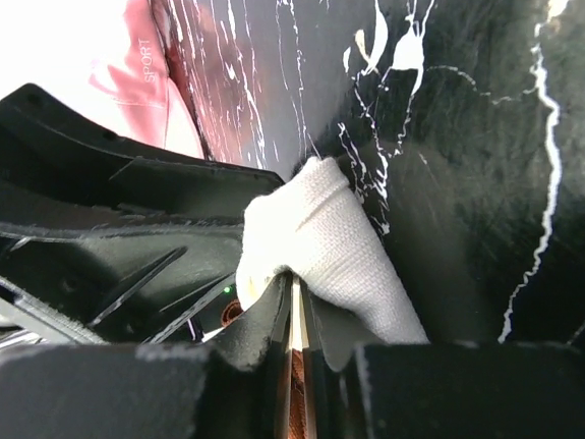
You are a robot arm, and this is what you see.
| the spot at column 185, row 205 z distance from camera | 18.0 cm |
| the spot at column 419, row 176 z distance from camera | 8.3 cm |
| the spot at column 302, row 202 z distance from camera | 11.1 cm |
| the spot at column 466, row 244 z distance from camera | 7.6 cm |
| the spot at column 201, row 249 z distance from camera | 14.7 cm |
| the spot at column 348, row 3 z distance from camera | 8.7 cm |
